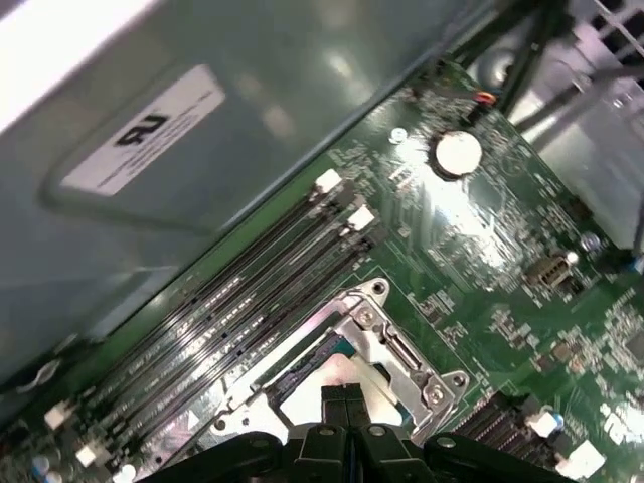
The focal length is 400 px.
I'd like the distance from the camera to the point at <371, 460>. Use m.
Around 0.099 meters.
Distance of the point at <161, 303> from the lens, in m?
Around 0.178 meters.
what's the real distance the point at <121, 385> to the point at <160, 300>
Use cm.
Around 4.2 centimeters.
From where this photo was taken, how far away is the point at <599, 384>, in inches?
Around 7.1 inches.
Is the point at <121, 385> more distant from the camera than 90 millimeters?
Yes.
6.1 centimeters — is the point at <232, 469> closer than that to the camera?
No.
